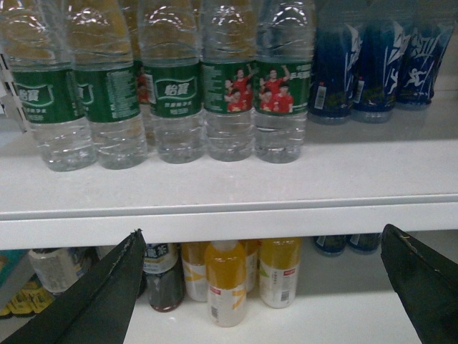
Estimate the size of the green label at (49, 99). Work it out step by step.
Actual size: about 5.2 cm
Endpoints: (42, 72), (55, 122)
Size in the image = sqrt((55 - 42)^2 + (122 - 72)^2) = 52 px
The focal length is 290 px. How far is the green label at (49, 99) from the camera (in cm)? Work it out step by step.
Distance = focal length * actual size / size in the image = 290 * 5.2 / 52 = 29.0 cm
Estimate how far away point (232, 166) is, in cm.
34.8
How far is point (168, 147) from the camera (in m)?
0.349
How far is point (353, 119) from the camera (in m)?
0.487
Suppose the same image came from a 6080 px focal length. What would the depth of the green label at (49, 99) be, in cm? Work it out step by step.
Distance = focal length * actual size / size in the image = 6080 * 5.2 / 52 = 608.0 cm
